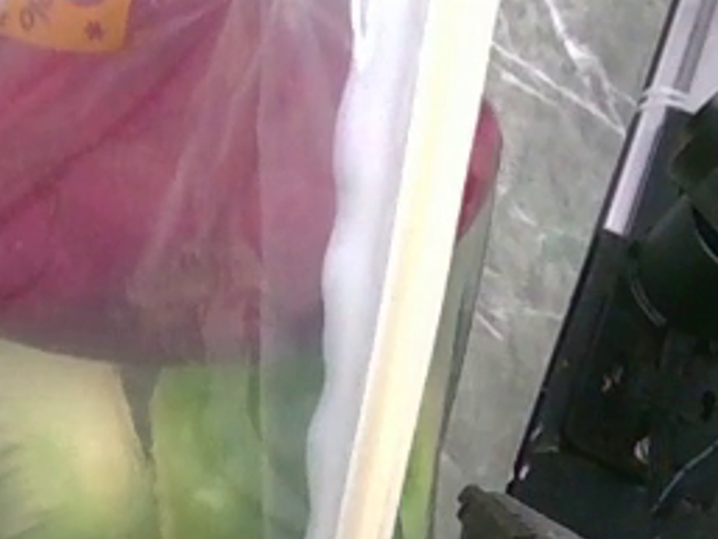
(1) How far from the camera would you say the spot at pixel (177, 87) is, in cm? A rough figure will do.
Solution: 12
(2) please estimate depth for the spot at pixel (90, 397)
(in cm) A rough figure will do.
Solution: 13
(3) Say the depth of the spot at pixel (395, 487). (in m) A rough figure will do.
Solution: 0.09
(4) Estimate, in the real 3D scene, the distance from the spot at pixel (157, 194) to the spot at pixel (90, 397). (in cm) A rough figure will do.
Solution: 3
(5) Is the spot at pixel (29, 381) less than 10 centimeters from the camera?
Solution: No
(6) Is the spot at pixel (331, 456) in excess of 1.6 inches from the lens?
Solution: Yes
